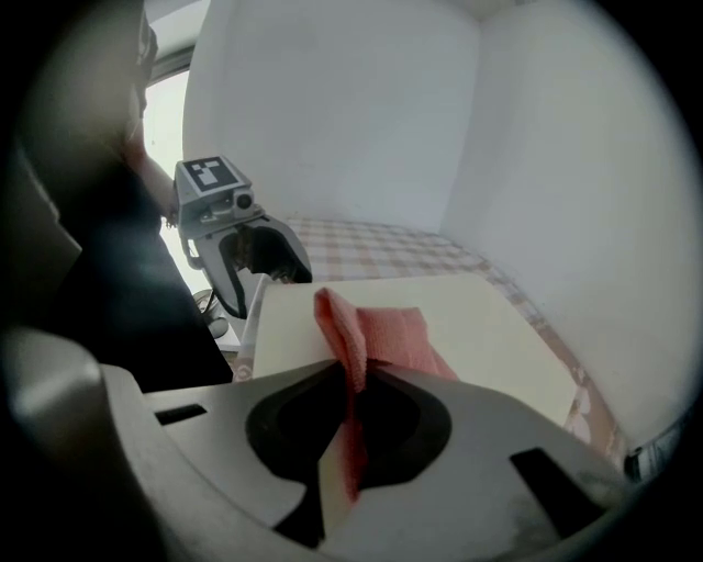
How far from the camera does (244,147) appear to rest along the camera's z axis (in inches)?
16.59

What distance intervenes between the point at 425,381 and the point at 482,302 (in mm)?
189

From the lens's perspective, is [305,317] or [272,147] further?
[272,147]

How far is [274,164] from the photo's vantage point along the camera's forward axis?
1.565 ft

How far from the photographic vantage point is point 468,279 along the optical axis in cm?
24.0

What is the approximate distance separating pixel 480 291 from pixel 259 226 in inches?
12.52

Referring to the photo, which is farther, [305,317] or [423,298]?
[423,298]

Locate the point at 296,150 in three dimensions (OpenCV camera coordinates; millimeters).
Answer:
(-195, -433, 468)

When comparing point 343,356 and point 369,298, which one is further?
point 369,298

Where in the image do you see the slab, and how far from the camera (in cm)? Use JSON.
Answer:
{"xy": [494, 323], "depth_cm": 16.3}

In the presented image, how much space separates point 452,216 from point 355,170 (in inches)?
17.37

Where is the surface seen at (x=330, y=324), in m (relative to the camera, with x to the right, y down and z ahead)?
(-0.015, 0.031, 0.107)

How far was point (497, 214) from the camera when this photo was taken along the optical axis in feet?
1.400

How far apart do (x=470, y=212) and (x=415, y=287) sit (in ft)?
1.820

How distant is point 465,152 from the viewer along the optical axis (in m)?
0.503

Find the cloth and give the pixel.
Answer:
(394, 328)

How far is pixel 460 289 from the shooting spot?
21.5 centimetres

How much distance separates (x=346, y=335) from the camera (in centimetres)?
9.9

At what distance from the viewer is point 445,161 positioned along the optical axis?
0.545 metres
